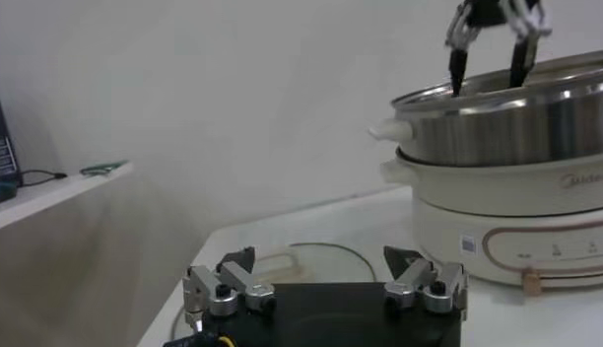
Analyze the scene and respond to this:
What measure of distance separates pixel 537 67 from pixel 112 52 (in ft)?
2.623

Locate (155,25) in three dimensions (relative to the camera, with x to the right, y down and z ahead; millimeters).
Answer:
(-309, -312, 682)

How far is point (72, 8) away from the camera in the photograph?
675 mm

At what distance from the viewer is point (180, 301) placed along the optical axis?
19.57 inches

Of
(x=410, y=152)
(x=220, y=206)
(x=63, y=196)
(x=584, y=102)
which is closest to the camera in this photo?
(x=584, y=102)

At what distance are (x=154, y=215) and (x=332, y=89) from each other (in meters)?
0.518

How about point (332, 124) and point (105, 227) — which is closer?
point (332, 124)

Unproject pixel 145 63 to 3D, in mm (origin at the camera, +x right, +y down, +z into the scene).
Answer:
(-339, -238, 701)

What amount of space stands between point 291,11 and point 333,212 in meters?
0.431

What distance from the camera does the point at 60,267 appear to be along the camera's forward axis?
0.819m

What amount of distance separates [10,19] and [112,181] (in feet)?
1.274

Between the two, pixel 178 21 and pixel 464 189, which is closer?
pixel 464 189

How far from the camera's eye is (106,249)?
31.74 inches

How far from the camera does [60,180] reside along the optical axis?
609 millimetres

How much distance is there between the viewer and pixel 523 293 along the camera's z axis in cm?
33.1

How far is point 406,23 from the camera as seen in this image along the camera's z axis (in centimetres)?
67.2

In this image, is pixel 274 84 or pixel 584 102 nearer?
pixel 584 102

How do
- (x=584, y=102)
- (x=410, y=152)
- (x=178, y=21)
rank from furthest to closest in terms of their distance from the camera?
(x=178, y=21)
(x=410, y=152)
(x=584, y=102)

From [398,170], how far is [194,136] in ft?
1.605

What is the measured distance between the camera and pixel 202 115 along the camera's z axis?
726 mm

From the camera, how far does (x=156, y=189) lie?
76.9cm

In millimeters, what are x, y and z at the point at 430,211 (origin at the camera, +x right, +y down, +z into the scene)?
(162, 48, 405)

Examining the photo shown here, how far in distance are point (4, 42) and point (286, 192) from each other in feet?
2.244
